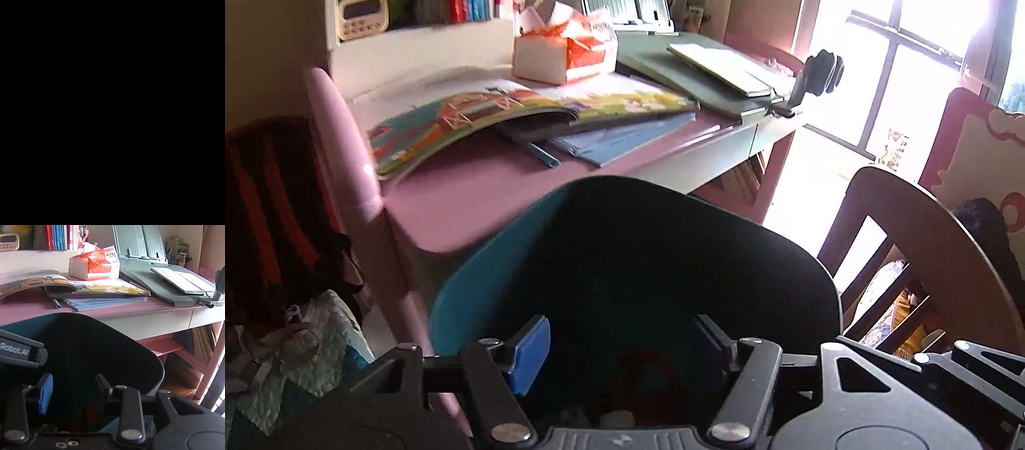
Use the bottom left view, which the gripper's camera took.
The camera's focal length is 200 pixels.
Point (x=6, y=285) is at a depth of 40.8 cm.
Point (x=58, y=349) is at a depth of 36.7 cm.
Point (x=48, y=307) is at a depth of 37.7 cm.
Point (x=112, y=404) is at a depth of 9.6 cm.
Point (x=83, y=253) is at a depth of 52.6 cm.
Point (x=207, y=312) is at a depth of 64.7 cm.
